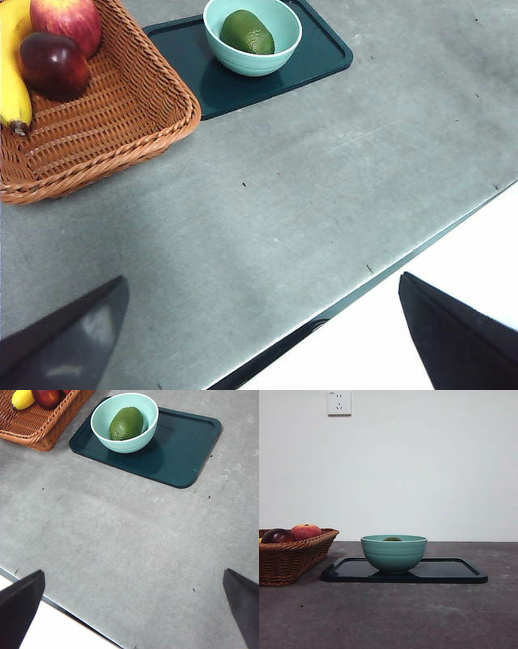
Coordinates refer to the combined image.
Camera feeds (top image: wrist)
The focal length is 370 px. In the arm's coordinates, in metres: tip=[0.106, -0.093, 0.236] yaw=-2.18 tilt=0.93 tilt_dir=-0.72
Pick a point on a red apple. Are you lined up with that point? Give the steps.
Red apple: at (68, 19)
Spot straight below the gripper: (226, 372)
Gap right in the image ≈ -0.184 m
Gap up in the image ≈ 0.314 m
Image right, in the arm's axes = (cos(yaw), sin(yaw)) = (cos(-2.18), sin(-2.18)) = (-0.572, -0.820)
Image up, in the arm's axes = (-sin(yaw), cos(yaw)) = (0.820, -0.572)
Move = gap right × image right + gap up × image up = -0.184 × (-0.572, -0.820) + 0.314 × (0.820, -0.572) = (0.363, -0.029) m
New position = tip + move = (0.106, -0.093) + (0.363, -0.029) = (0.469, -0.122) m
Length of the move = √(0.363² + (-0.029)²) = 0.364 m
Lined up (within 0.02 m)? 0.364 ≥ 0.02, so no
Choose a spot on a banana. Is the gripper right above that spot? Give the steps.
Banana: at (11, 73)
Spot straight below the gripper: (226, 372)
Gap right in the image ≈ -0.227 m
Gap up in the image ≈ 0.252 m
Image right, in the arm's axes = (cos(yaw), sin(yaw)) = (cos(-2.18), sin(-2.18)) = (-0.572, -0.820)
Image up, in the arm's axes = (-sin(yaw), cos(yaw)) = (0.820, -0.572)
Move = gap right × image right + gap up × image up = -0.227 × (-0.572, -0.820) + 0.252 × (0.820, -0.572) = (0.336, 0.042) m
New position = tip + move = (0.106, -0.093) + (0.336, 0.042) = (0.442, -0.051) m
Length of the move = √(0.336² + 0.042²) = 0.339 m
Lined up (within 0.02 m)? 0.339 ≥ 0.02, so no
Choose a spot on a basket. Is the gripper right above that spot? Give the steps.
Basket: at (122, 123)
Spot straight below the gripper: (226, 372)
Gap right in the image ≈ -0.126 m
Gap up in the image ≈ 0.240 m
Image right, in the arm's axes = (cos(yaw), sin(yaw)) = (cos(-2.18), sin(-2.18)) = (-0.572, -0.820)
Image up, in the arm's axes = (-sin(yaw), cos(yaw)) = (0.820, -0.572)
Move = gap right × image right + gap up × image up = -0.126 × (-0.572, -0.820) + 0.240 × (0.820, -0.572) = (0.269, -0.034) m
New position = tip + move = (0.106, -0.093) + (0.269, -0.034) = (0.375, -0.127) m
Length of the move = √(0.269² + (-0.034)²) = 0.271 m
Lined up (within 0.02 m)? 0.271 ≥ 0.02, so no
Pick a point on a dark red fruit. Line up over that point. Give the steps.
Dark red fruit: at (53, 63)
Spot straight below the gripper: (226, 372)
Gap right in the image ≈ -0.185 m
Gap up in the image ≈ 0.257 m
Image right, in the arm's axes = (cos(yaw), sin(yaw)) = (cos(-2.18), sin(-2.18)) = (-0.572, -0.820)
Image up, in the arm's axes = (-sin(yaw), cos(yaw)) = (0.820, -0.572)
Move = gap right × image right + gap up × image up = -0.185 × (-0.572, -0.820) + 0.257 × (0.820, -0.572) = (0.317, 0.005) m
New position = tip + move = (0.106, -0.093) + (0.317, 0.005) = (0.423, -0.088) m
Length of the move = √(0.317² + 0.005²) = 0.317 m
Lined up already (within 0.02 m)? 0.317 ≥ 0.02, so no
